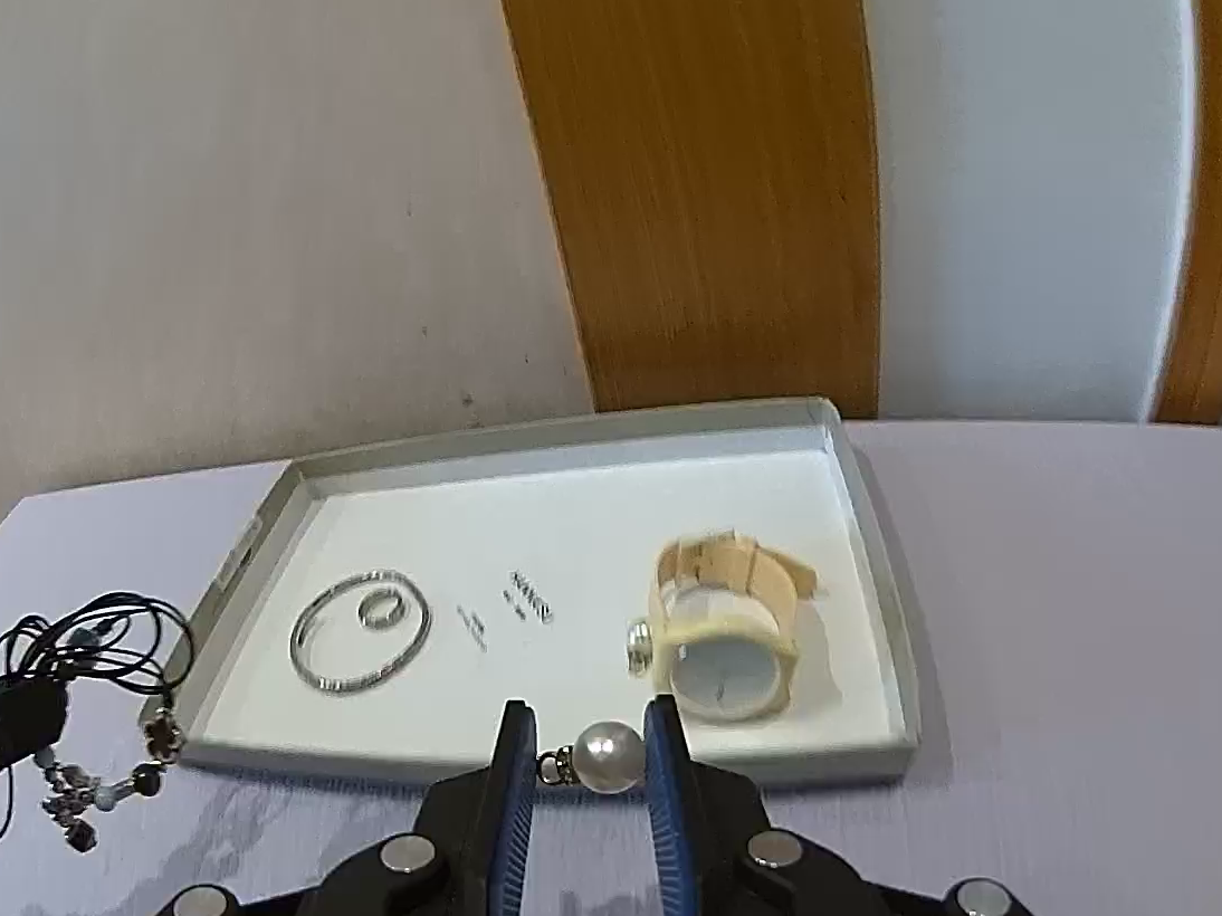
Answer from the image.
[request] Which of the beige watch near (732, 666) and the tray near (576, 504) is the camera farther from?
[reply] tray
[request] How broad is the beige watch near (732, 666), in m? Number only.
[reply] 0.05
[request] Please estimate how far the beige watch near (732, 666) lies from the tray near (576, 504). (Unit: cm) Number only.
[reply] 14
